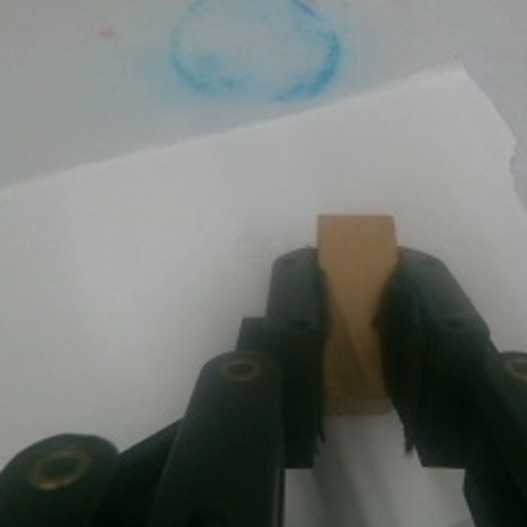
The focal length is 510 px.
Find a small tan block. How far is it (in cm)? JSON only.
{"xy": [356, 289], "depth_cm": 9.4}
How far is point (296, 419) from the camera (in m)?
0.076
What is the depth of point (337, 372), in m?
0.089
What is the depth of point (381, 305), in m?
0.093
